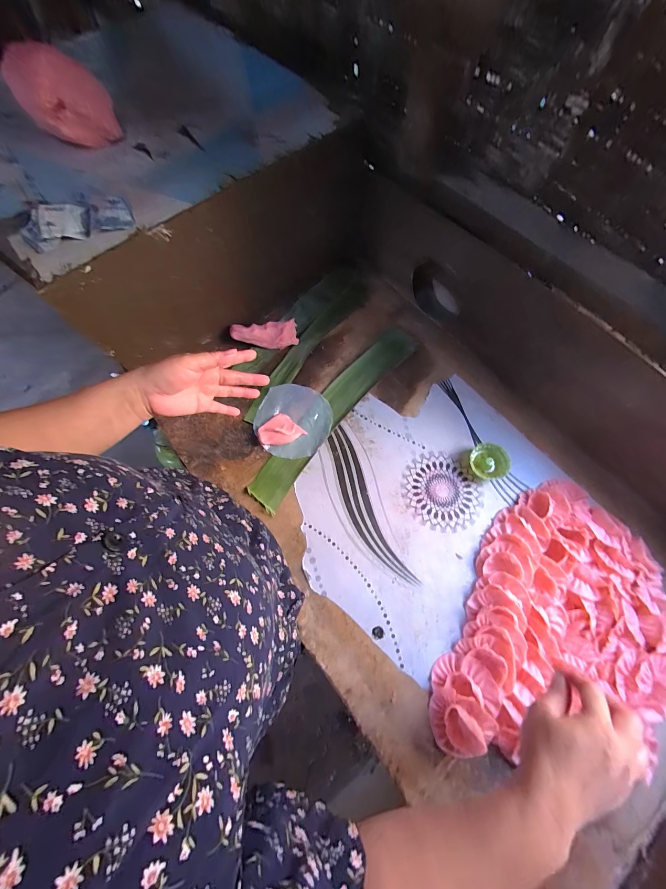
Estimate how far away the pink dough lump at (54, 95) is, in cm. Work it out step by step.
Opposite edges: (9, 44), (110, 145)
Real span: about 20.5 cm
Span in pixels = sqrt((110 - 9)^2 + (145 - 44)^2) = 143 px
Focal length: about 310 px
Distance from the camera = focal length * real span / span in pixels = 310 * 20.5 / 143 = 44.4 cm
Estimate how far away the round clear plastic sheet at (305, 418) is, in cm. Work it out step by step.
Opposite edges: (253, 421), (333, 421)
Real span: about 14.7 cm
Span in pixels = 333 - 253 = 80 px
Distance from the camera = focal length * real span / span in pixels = 310 * 14.7 / 80 = 57.0 cm
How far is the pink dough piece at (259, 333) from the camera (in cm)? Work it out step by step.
Opposite edges: (231, 338), (297, 331)
Real span: about 13.0 cm
Span in pixels = sqrt((297 - 231)^2 + (338 - 331)^2) = 66 px
Distance from the camera = focal length * real span / span in pixels = 310 * 13.0 / 66 = 61.1 cm
